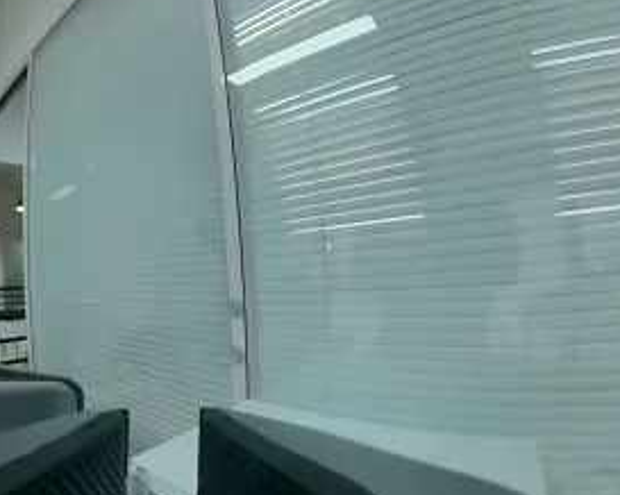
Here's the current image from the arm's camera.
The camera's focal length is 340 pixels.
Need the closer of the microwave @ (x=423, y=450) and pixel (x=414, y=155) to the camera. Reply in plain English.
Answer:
the microwave @ (x=423, y=450)
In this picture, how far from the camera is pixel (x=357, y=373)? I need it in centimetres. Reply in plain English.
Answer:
Roughly 57.7 centimeters.
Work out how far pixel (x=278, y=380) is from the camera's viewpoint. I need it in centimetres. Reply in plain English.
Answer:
63.1 centimeters from the camera.
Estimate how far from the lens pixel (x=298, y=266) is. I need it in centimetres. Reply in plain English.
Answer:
I'd say 62.8 centimeters.
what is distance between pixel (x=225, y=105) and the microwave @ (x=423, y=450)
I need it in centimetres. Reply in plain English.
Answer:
Roughly 70.8 centimeters in a straight line.
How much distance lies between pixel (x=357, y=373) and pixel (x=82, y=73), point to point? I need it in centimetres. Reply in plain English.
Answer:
roughly 129.1 centimeters
